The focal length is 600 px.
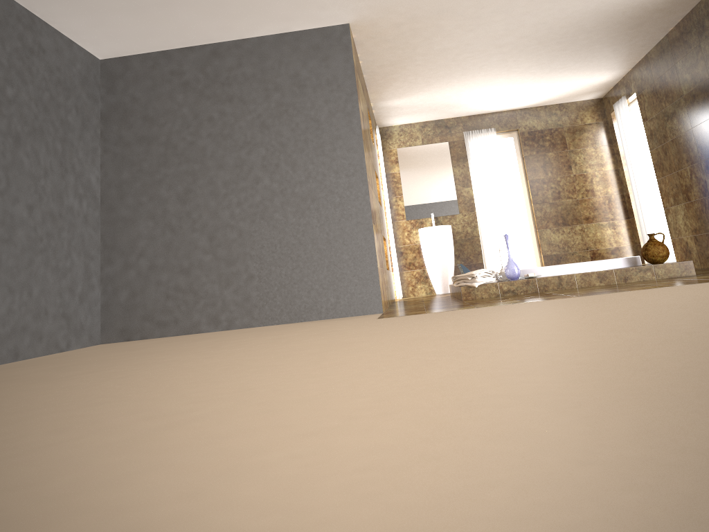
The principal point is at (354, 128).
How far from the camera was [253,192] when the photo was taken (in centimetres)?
508

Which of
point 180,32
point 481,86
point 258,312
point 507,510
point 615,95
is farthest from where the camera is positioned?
point 615,95

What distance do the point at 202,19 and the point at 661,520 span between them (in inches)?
192

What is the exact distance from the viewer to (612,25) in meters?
6.10

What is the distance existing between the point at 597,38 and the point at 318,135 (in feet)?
11.0

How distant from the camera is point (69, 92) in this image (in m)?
4.93

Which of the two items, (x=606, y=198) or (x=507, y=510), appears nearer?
(x=507, y=510)

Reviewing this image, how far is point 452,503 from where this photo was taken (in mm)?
616

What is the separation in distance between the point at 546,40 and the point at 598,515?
618 cm

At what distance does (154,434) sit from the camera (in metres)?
1.12

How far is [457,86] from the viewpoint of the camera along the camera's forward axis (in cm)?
753

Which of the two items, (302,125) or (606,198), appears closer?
(302,125)

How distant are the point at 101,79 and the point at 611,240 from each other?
22.4 feet

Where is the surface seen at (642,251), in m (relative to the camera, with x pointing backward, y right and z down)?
(-5.42, 2.60, 1.11)

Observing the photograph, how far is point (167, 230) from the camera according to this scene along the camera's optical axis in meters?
5.07

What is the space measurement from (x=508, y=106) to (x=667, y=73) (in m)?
2.41

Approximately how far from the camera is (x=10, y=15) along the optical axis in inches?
169

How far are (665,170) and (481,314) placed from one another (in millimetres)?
4716

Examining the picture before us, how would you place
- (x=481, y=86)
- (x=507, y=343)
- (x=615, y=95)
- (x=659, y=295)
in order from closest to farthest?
1. (x=507, y=343)
2. (x=659, y=295)
3. (x=481, y=86)
4. (x=615, y=95)

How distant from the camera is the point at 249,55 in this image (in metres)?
5.39

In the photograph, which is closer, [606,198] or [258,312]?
[258,312]

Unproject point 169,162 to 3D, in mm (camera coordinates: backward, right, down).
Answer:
(-5218, -1609, 298)

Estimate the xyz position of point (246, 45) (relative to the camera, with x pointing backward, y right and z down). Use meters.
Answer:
(-5.41, -0.97, -0.75)
